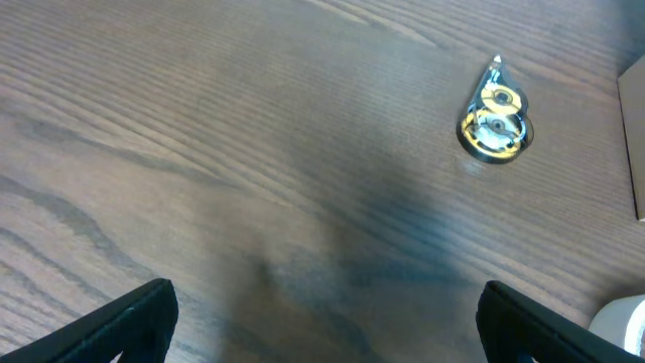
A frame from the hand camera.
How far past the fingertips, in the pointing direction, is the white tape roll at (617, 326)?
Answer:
about 3.8 cm
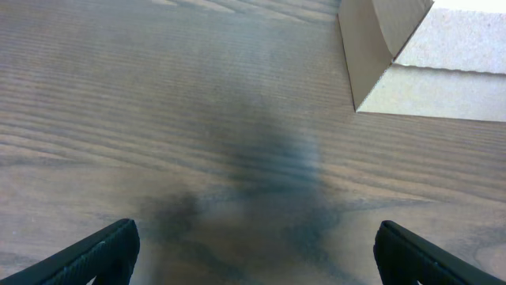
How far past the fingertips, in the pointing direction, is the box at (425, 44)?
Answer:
about 9.0 cm
